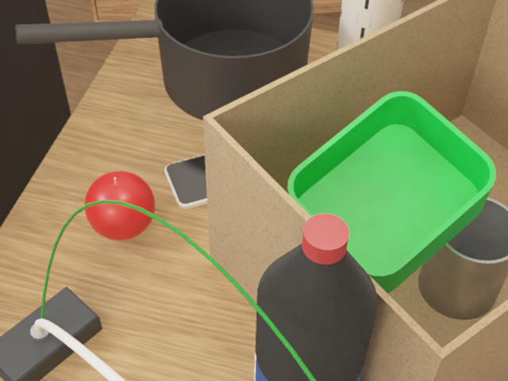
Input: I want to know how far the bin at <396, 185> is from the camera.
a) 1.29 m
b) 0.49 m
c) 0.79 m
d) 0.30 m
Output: c
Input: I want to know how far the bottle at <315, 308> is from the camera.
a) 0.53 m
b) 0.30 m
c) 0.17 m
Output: a
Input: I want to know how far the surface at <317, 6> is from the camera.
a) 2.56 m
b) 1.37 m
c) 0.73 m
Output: a
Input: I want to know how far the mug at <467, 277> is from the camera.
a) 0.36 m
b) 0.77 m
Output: b
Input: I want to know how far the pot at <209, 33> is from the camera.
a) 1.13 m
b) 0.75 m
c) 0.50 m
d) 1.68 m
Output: a
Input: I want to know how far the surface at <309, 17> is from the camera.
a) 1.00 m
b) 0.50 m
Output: a
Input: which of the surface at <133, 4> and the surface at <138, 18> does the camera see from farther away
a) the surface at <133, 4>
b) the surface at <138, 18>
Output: a
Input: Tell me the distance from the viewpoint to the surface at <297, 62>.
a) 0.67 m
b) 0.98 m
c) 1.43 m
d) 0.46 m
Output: b
